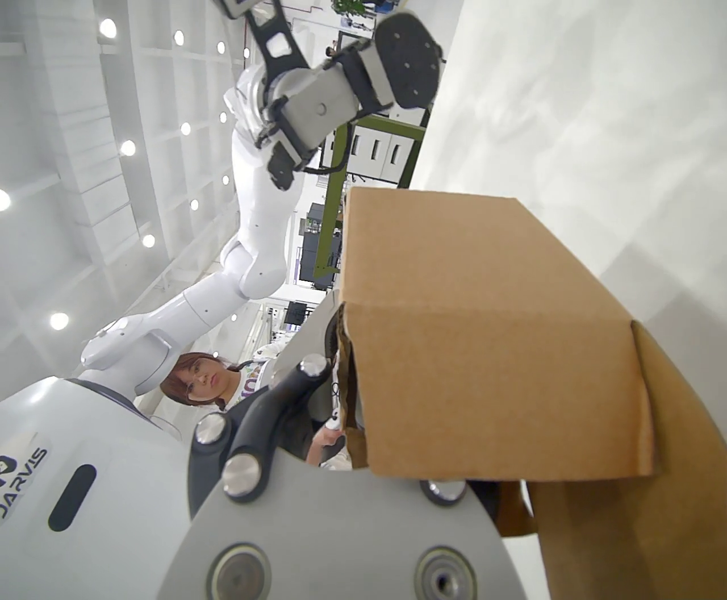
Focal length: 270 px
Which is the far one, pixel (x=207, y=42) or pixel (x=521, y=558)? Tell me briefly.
Of pixel (x=207, y=42) and pixel (x=521, y=558), the one farther from the camera is pixel (x=207, y=42).
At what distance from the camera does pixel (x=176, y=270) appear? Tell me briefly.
Pixel (x=176, y=270) is at a depth of 5.31 m.
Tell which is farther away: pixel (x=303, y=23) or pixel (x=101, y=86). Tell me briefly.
Between pixel (x=303, y=23) and pixel (x=101, y=86), the greater distance from the camera belongs to pixel (x=303, y=23).
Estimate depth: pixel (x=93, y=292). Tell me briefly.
Looking through the camera, pixel (x=93, y=292) is about 3.86 m away.
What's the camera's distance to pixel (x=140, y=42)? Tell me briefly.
From where the picture was taken, pixel (x=140, y=42) is about 3.50 m away.
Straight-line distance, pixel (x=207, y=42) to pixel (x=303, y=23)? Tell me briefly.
The vector from pixel (x=207, y=42) to pixel (x=303, y=23) has a length of 1.79 m.
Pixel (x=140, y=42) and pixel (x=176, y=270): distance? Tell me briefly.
In the real scene, pixel (x=140, y=42) and pixel (x=176, y=270) are separated by 3.69 m, point to point.
